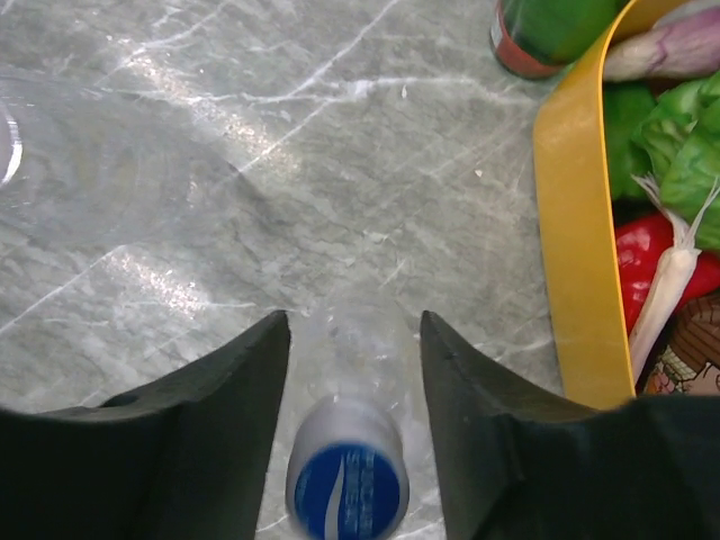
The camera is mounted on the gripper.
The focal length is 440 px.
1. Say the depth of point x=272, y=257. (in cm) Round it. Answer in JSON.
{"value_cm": 31}
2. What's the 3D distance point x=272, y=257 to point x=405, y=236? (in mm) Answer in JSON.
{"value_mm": 95}
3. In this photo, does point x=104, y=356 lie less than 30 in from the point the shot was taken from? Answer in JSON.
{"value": true}
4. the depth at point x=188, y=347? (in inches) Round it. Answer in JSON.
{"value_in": 12}
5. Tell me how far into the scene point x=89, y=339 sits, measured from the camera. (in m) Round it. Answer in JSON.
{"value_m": 0.31}
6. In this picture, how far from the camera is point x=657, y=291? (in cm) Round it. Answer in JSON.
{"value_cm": 22}
